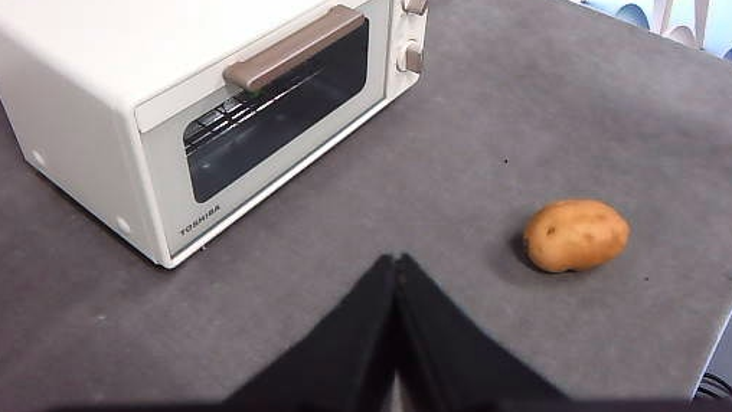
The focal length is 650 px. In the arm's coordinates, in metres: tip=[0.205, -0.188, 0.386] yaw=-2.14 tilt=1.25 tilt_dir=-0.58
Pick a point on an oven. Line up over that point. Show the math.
Oven: pixel (209, 58)
Spot straight below the gripper: below the picture
Gap right in the picture ≈ -0.128 m
Gap up in the picture ≈ 0.329 m
Picture right, in the arm's axes = (cos(yaw), sin(yaw)) = (cos(-2.14), sin(-2.14)) = (-0.539, -0.842)
Picture up, in the arm's axes = (-sin(yaw), cos(yaw)) = (0.842, -0.539)
Move = gap right × picture right + gap up × picture up = -0.128 × (-0.539, -0.842) + 0.329 × (0.842, -0.539) = (0.346, -0.070) m
Goal = tip + move = (0.205, -0.188) + (0.346, -0.070) = (0.551, -0.258) m
Length of the move = √(0.346² + (-0.070)²) = 0.353 m
Lined up before the move (within 0.02 m)? 0.353 ≥ 0.02, so no
